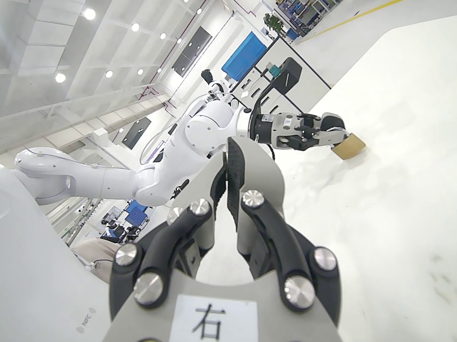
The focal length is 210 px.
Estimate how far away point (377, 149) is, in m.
0.313
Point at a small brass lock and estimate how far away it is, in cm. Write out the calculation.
Pixel: (349, 145)
Edges: (339, 156), (359, 139)
Span in pixels = sqrt((359 - 339)^2 + (156 - 139)^2) = 26 px
Real span: about 4.3 cm
Distance = focal length * real span / span in pixels = 210 * 4.3 / 26 = 34.7 cm
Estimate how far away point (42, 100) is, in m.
3.575
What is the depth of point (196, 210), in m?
0.085
